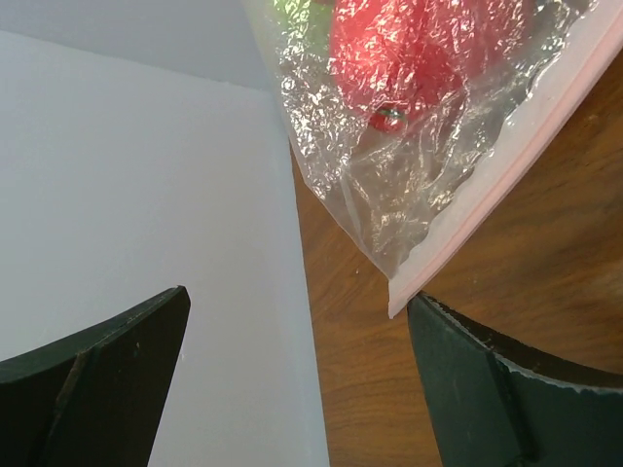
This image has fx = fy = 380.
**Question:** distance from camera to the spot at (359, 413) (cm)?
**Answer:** 28.5 centimetres

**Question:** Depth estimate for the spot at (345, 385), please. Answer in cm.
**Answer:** 30.8 centimetres

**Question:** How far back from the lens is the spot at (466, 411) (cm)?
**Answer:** 9.3 centimetres

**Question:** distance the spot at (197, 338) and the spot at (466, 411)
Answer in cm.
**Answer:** 31.9 centimetres

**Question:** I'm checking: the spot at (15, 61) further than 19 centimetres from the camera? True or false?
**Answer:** True

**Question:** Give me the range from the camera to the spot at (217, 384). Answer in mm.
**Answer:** 357 millimetres

